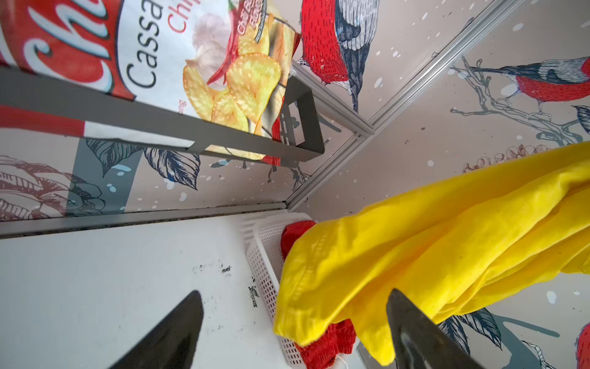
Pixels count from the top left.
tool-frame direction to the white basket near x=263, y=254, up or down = down
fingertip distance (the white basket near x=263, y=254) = 413 millimeters
